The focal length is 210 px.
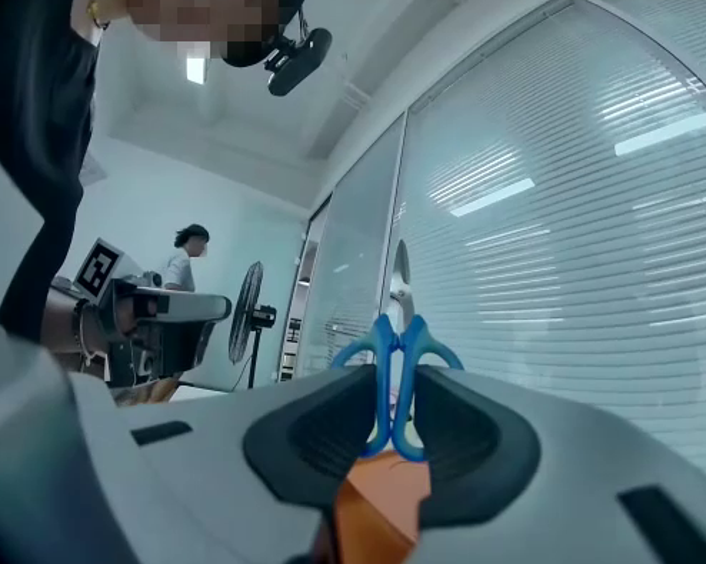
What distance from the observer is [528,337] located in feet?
1.120

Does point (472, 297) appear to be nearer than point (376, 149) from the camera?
Yes

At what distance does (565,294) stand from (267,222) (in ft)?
9.051

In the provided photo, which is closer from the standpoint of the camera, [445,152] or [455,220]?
[455,220]

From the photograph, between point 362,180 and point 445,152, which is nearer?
point 445,152

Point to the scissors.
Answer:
(395,371)

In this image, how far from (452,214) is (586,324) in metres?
0.474

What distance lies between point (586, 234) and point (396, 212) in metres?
0.722

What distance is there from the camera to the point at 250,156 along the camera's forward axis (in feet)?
8.164

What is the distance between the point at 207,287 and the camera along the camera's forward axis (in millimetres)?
2207

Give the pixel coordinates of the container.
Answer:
[368, 530]

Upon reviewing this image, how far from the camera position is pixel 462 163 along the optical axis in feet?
1.944

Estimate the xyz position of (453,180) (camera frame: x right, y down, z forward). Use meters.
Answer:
(0.328, -0.340, 0.618)

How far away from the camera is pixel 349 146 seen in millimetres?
1892

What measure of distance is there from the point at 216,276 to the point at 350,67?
249.1cm

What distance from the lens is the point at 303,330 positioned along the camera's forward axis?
5.524ft

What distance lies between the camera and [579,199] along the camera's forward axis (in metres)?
0.266

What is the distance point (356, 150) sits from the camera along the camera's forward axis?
63.41 inches

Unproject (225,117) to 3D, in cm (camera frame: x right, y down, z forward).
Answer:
(-183.9, -213.7, 233.1)
